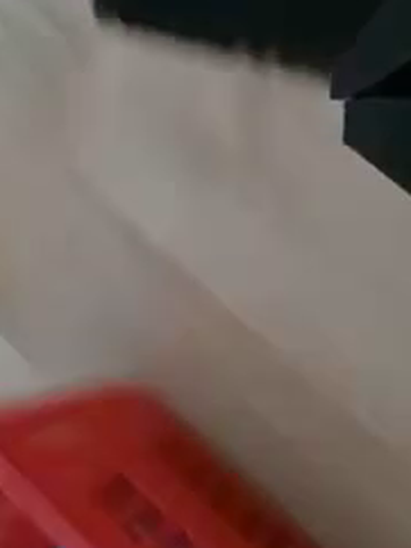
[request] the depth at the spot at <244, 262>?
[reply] Approx. 159 millimeters.
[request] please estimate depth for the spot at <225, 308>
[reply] Approx. 164 millimeters.
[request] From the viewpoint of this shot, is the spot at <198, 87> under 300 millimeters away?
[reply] Yes.
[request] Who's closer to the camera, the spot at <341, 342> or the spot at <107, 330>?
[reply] The spot at <341, 342>.
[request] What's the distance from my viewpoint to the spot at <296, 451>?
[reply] Approx. 163 millimeters.
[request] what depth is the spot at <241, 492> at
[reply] Approx. 164 millimeters.
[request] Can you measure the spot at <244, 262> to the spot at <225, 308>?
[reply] Approx. 11 millimeters.
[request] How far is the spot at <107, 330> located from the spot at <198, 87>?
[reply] Approx. 62 millimeters.
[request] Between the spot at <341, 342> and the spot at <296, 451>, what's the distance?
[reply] Approx. 27 millimeters.
